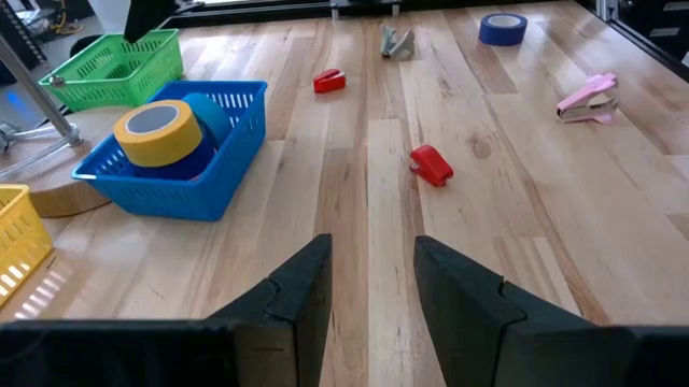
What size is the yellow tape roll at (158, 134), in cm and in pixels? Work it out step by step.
Physical size ≈ 5.9 cm
Edge pixels: (124, 150), (193, 116)
Size in pixels = sqrt((193 - 124)^2 + (150 - 116)^2) = 77 px
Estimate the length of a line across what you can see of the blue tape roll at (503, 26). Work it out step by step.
Physical size ≈ 6.2 cm
Edge pixels: (480, 29), (525, 29)
Size in pixels = 525 - 480 = 45 px
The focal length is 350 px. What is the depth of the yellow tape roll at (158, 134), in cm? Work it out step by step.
Distance = focal length * physical size / size in pixels = 350 * 5.9 / 77 = 26.8 cm
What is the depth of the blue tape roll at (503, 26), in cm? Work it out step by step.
Distance = focal length * physical size / size in pixels = 350 * 6.2 / 45 = 48.2 cm
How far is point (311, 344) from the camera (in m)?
0.072
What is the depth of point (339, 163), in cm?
35.1
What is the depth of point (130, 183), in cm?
26.8
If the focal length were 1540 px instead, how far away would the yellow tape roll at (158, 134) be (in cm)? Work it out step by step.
Distance = focal length * physical size / size in pixels = 1540 * 5.9 / 77 = 118.0 cm
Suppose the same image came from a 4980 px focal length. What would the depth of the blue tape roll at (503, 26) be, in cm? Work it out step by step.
Distance = focal length * physical size / size in pixels = 4980 * 6.2 / 45 = 686.1 cm
